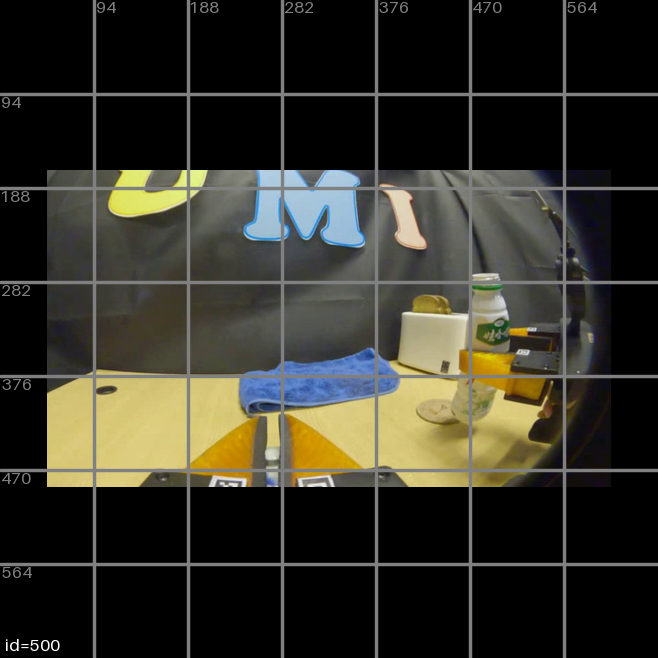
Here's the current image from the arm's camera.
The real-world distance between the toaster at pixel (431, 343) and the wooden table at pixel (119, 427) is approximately 666 millimeters.
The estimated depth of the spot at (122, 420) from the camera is 195 millimeters.
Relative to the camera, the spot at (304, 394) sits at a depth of 363 millimeters.
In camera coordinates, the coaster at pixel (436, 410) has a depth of 318 millimeters.
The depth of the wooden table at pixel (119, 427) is 174 millimeters.
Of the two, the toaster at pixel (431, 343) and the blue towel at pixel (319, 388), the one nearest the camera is the blue towel.
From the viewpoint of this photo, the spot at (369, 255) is 601 millimeters away.
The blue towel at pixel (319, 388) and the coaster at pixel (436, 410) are 223 millimeters apart.
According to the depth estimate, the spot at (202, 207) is 394 millimeters from the camera.
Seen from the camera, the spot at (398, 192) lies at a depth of 629 millimeters.
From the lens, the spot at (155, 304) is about 393 millimeters away.
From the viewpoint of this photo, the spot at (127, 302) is 356 millimeters away.
